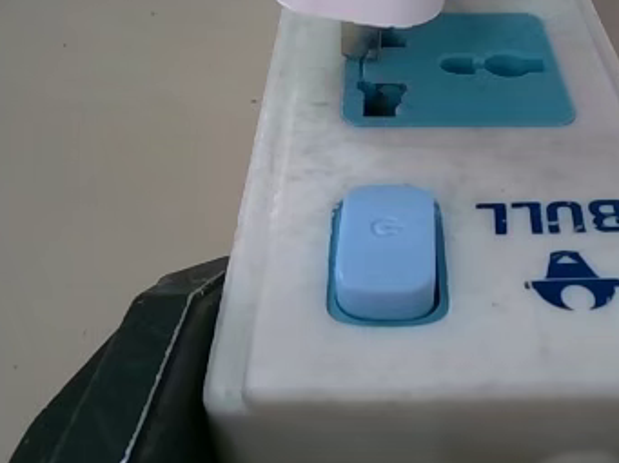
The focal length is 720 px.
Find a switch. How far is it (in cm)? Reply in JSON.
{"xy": [385, 253], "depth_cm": 7.4}
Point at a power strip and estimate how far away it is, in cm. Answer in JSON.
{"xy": [456, 231], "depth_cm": 8.1}
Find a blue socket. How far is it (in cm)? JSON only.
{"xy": [463, 71], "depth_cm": 11.0}
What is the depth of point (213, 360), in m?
0.069
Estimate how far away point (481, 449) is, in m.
0.070
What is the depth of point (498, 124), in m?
0.095
